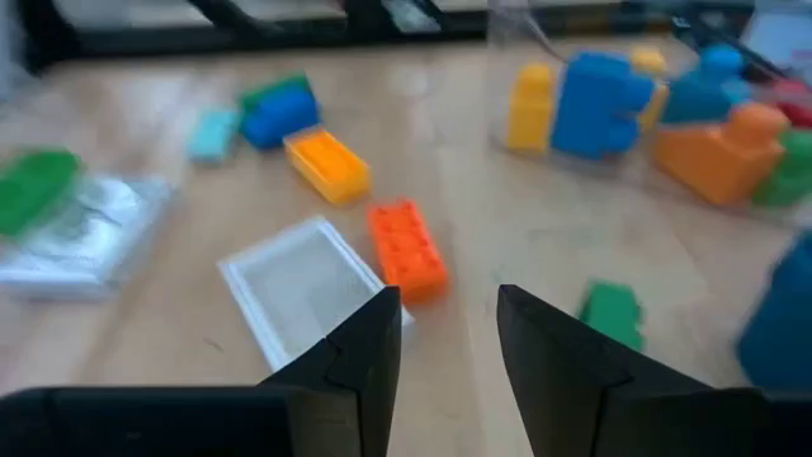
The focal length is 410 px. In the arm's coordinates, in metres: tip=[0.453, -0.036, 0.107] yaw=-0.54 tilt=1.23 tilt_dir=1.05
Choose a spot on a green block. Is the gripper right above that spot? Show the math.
Green block: pixel (38, 177)
Spot straight below the gripper: (444, 453)
Gap right in the picture ≈ -0.252 m
Gap up in the picture ≈ 0.148 m
Picture right, in the arm's axes = (cos(yaw), sin(yaw)) = (cos(-0.54), sin(-0.54)) = (0.858, -0.514)
Picture up, in the arm's axes = (-sin(yaw), cos(yaw)) = (0.514, 0.858)
Move = gap right × picture right + gap up × picture up = -0.252 × (0.858, -0.514) + 0.148 × (0.514, 0.858) = (-0.140, 0.257) m
Goal = tip + move = (0.453, -0.036) + (-0.140, 0.257) = (0.313, 0.221) m
Distance to move = √((-0.140)² + 0.257²) = 0.293 m
Lined up (within 0.02 m)? 0.293 ≥ 0.02, so no
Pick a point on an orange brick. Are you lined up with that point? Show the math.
Orange brick: pixel (412, 265)
Spot straight below the gripper: (444, 453)
Gap right in the picture ≈ -0.012 m
Gap up in the picture ≈ 0.085 m
Picture right, in the arm's axes = (cos(yaw), sin(yaw)) = (cos(-0.54), sin(-0.54)) = (0.858, -0.514)
Picture up, in the arm's axes = (-sin(yaw), cos(yaw)) = (0.514, 0.858)
Move = gap right × picture right + gap up × picture up = -0.012 × (0.858, -0.514) + 0.085 × (0.514, 0.858) = (0.033, 0.079) m
Goal = tip + move = (0.453, -0.036) + (0.033, 0.079) = (0.486, 0.043) m
Distance to move = √(0.033² + 0.079²) = 0.086 m
Lined up (within 0.02 m)? 0.086 ≥ 0.02, so no
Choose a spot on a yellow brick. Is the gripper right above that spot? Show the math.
Yellow brick: pixel (331, 166)
Spot straight below the gripper: (444, 453)
Gap right in the picture ≈ -0.068 m
Gap up in the picture ≈ 0.175 m
Picture right, in the arm's axes = (cos(yaw), sin(yaw)) = (cos(-0.54), sin(-0.54)) = (0.858, -0.514)
Picture up, in the arm's axes = (-sin(yaw), cos(yaw)) = (0.514, 0.858)
Move = gap right × picture right + gap up × picture up = -0.068 × (0.858, -0.514) + 0.175 × (0.514, 0.858) = (0.032, 0.185) m
Goal = tip + move = (0.453, -0.036) + (0.032, 0.185) = (0.485, 0.149) m
Distance to move = √(0.032² + 0.185²) = 0.188 m
Lined up (within 0.02 m)? 0.188 ≥ 0.02, so no
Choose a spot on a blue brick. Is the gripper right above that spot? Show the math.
Blue brick: pixel (604, 97)
Spot straight below the gripper: (444, 453)
Gap right in the picture ≈ 0.122 m
Gap up in the picture ≈ 0.200 m
Picture right, in the arm's axes = (cos(yaw), sin(yaw)) = (cos(-0.54), sin(-0.54)) = (0.858, -0.514)
Picture up, in the arm's axes = (-sin(yaw), cos(yaw)) = (0.514, 0.858)
Move = gap right × picture right + gap up × picture up = 0.122 × (0.858, -0.514) + 0.200 × (0.514, 0.858) = (0.207, 0.109) m
Goal = tip + move = (0.453, -0.036) + (0.207, 0.109) = (0.660, 0.073) m
Distance to move = √(0.207² + 0.109²) = 0.234 m
Lined up (within 0.02 m)? 0.234 ≥ 0.02, so no
